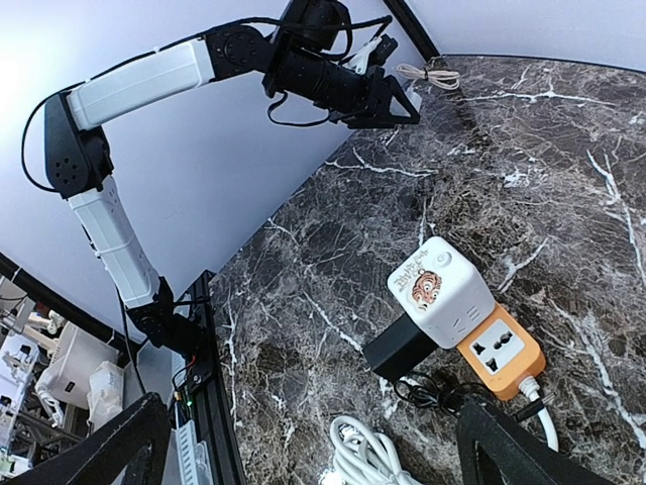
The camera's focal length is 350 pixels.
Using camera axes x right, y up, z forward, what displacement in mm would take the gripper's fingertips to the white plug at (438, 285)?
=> (85, 23, 132)
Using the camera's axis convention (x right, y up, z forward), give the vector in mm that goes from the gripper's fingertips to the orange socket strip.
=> (152, -33, 109)
